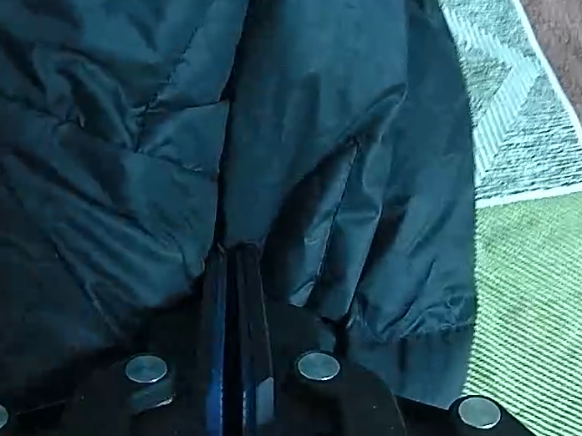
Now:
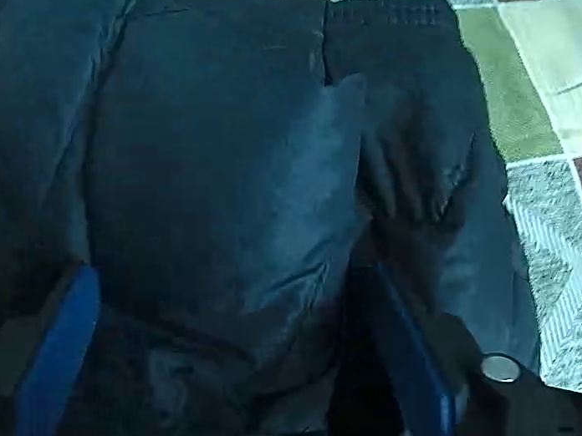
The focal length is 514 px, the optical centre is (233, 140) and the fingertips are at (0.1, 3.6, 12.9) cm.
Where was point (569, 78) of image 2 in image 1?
out of view
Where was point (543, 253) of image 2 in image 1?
[474, 51]
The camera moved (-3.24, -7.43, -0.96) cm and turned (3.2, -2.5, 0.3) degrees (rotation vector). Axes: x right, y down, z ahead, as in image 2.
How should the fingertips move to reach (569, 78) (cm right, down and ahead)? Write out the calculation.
Same point in image 1: out of view, so can't triangulate
Estimated depth ~ 23.1 cm
Right of the camera ~ 18.0 cm
Down from the camera ~ -3.3 cm
Offset = (right, down, depth) - fingertips = (18.0, -3.3, 23.1) - (0.1, 3.6, 12.9) = (17.9, -6.9, 10.2) cm
Would closing now pinch that exact spot? no
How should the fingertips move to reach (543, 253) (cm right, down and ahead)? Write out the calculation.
Same point in image 1: (474, 51)
Lens distortion: too large to triangulate
Estimated depth ~ 18.8 cm
Right of the camera ~ 13.3 cm
Down from the camera ~ 4.9 cm
Offset = (right, down, depth) - fingertips = (13.3, 4.9, 18.8) - (0.1, 3.6, 12.9) = (13.2, 1.3, 5.9) cm
Would closing now pinch that exact spot? no
